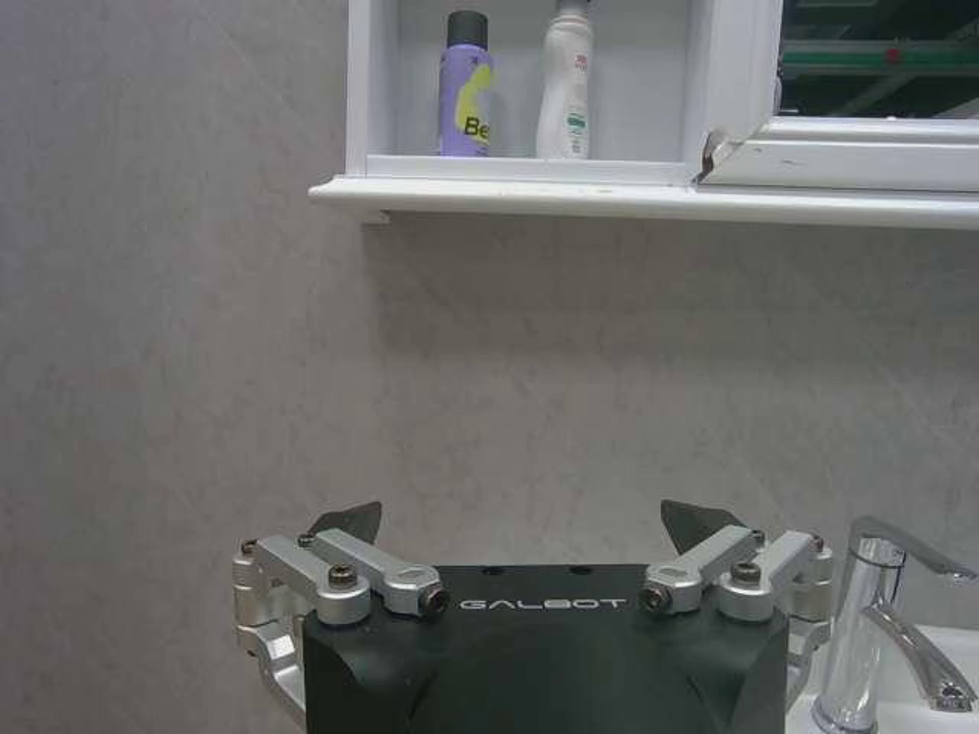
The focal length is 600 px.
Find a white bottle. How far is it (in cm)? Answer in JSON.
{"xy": [562, 129], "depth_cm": 50.6}
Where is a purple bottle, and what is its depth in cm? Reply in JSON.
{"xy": [467, 61], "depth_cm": 50.7}
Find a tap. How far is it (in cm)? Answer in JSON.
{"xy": [845, 710], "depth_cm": 52.2}
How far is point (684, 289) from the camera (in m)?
0.571
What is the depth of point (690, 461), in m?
0.588
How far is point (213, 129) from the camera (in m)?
0.592
